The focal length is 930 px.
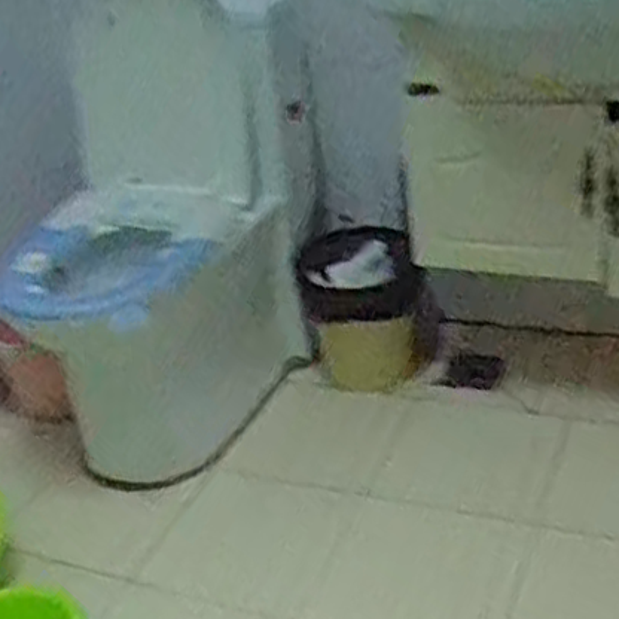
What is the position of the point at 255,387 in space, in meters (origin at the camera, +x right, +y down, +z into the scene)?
(-0.107, 0.154, 1.820)

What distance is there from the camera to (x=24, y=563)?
1.519 m

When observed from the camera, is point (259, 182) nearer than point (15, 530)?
No

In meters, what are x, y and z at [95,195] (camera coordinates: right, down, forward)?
(-0.419, -0.223, 1.825)

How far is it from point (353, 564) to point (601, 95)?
810 millimetres

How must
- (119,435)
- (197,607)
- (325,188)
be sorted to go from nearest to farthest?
1. (197,607)
2. (119,435)
3. (325,188)

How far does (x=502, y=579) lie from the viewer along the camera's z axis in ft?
4.609

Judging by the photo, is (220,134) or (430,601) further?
(220,134)

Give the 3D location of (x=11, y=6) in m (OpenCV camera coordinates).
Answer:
(-0.572, -0.580, 1.793)

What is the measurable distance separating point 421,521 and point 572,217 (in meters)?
0.571

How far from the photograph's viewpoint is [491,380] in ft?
6.244

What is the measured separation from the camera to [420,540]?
57.32 inches

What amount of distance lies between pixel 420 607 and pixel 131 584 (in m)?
0.460

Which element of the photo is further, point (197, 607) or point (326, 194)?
point (326, 194)

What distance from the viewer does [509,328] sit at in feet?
5.964

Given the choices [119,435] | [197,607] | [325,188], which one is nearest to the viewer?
[197,607]

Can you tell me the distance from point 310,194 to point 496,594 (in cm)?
83.5

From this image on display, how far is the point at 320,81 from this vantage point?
1.703 meters

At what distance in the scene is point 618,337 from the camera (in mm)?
1723

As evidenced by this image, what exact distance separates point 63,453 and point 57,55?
30.44 inches

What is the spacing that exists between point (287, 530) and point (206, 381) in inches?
13.45

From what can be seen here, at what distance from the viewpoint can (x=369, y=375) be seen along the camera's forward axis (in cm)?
191.2

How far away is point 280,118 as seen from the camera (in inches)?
70.55
